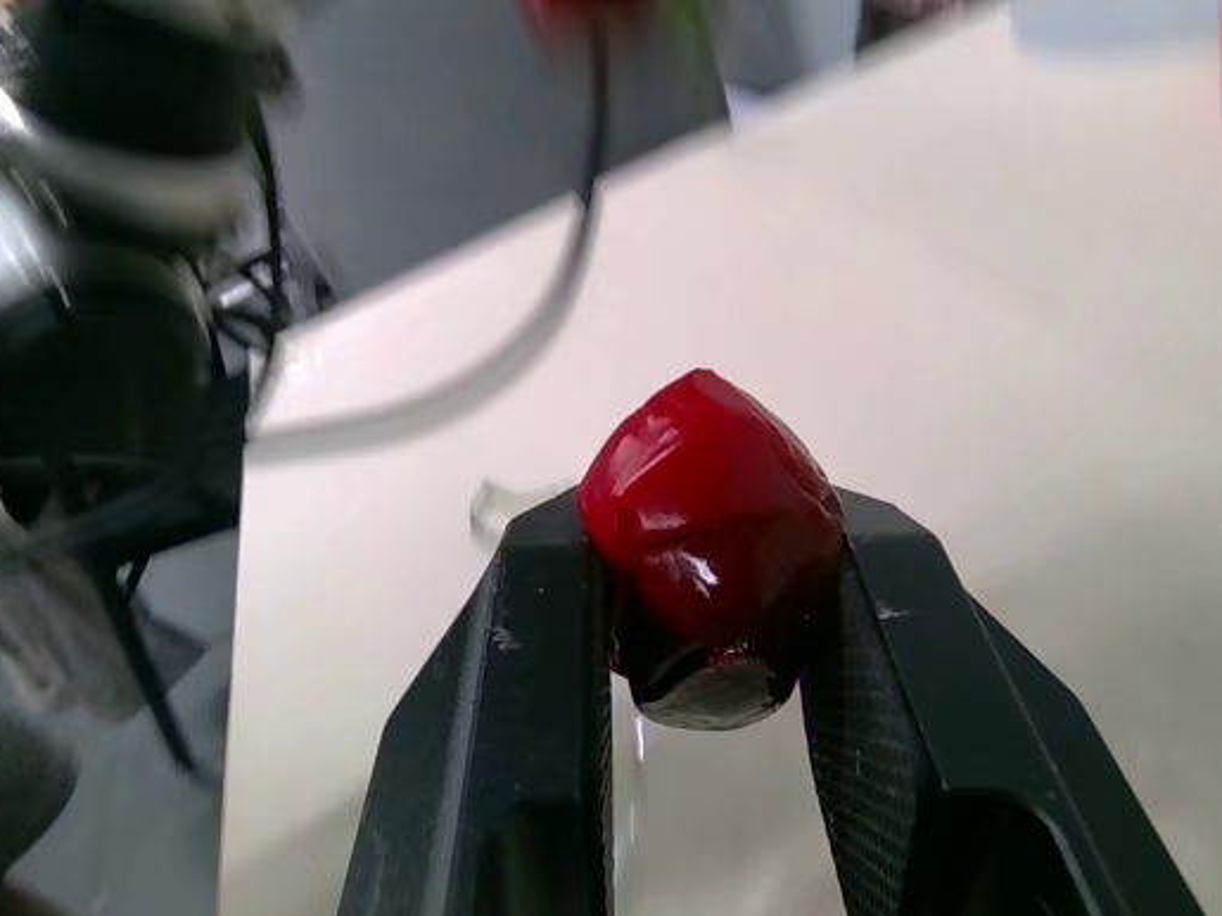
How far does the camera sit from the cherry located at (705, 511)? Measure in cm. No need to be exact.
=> Approximately 7 centimeters.
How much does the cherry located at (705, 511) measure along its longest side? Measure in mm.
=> 31 millimeters.
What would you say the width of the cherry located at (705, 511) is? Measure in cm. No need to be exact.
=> Close to 2 centimeters.
